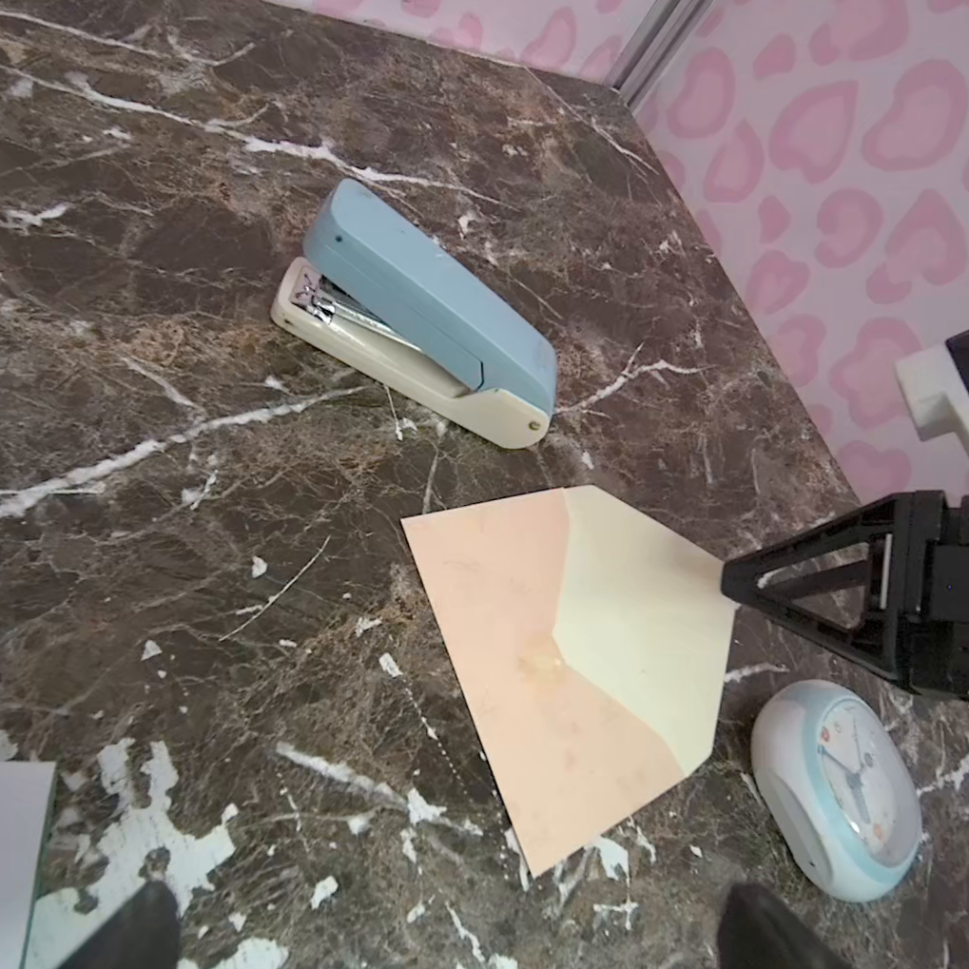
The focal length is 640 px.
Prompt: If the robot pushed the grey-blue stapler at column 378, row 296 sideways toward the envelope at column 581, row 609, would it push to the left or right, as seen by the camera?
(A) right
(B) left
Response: A

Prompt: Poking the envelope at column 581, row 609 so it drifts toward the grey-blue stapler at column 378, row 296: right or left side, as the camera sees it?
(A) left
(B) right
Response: B

